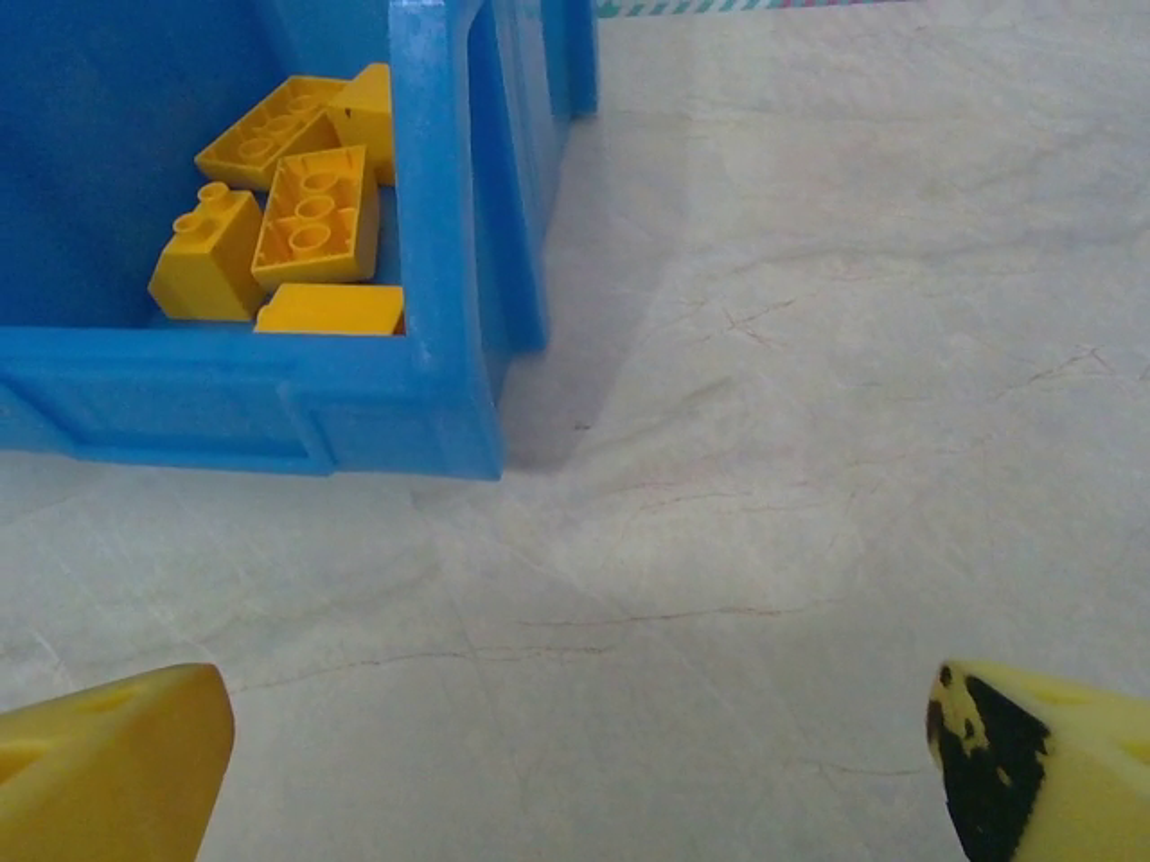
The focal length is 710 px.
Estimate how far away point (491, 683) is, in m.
0.157
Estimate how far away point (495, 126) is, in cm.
15.3
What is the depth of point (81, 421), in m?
0.169
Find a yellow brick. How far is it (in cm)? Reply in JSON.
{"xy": [202, 279], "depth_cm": 22.0}
